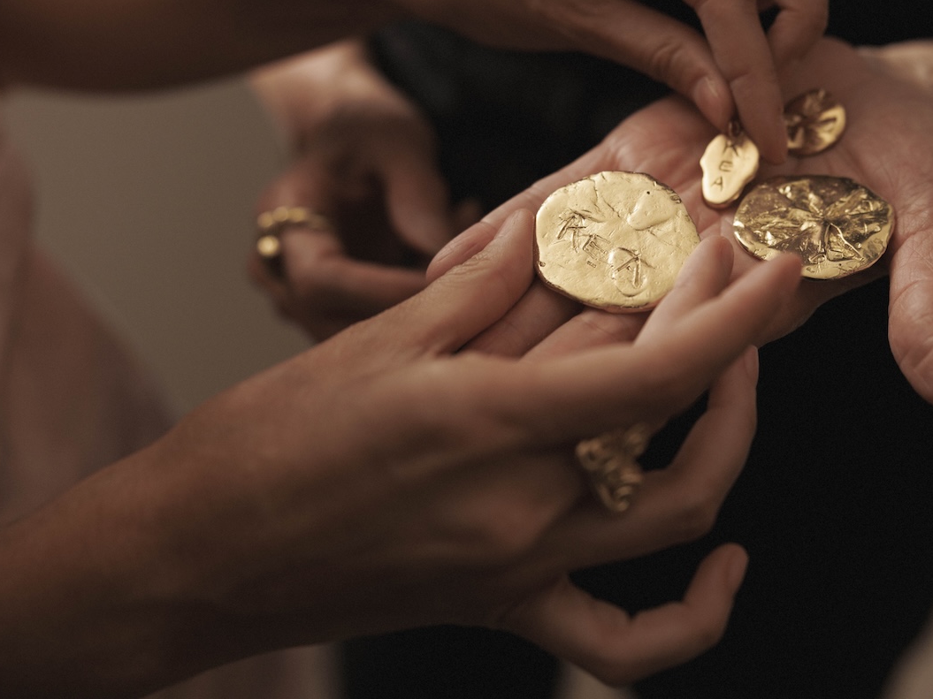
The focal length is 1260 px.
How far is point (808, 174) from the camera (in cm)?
31.9
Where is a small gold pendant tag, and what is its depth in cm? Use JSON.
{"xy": [728, 167], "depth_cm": 31.6}
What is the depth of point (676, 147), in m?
0.321
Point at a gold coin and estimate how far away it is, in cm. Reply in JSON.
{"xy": [614, 241], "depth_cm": 29.3}
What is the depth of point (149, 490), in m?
0.254
